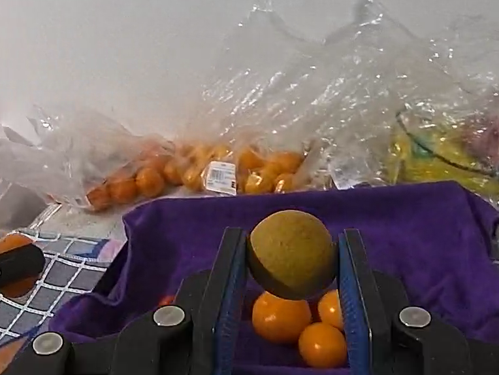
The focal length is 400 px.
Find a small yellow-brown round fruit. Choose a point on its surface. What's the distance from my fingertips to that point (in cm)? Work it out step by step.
Where the fingertips would meet: pixel (295, 249), depth ≈ 12.9 cm
Small yellow-brown round fruit: pixel (292, 260), depth ≈ 10.7 cm
Ahead = object depth - fingertip depth = 10.7 - 12.9 = -2.2 cm
Right of the fingertips ≈ -0.1 cm
Down from the fingertips ≈ -0.3 cm
Total distance = √(ahead² + right² + down²) = √((-2.2)² + (-0.1)² + (-0.3)²) = 2.2 cm
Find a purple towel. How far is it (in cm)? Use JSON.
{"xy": [415, 236], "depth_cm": 35.4}
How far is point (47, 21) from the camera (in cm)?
56.1
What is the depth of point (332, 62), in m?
0.465
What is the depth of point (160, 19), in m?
0.525
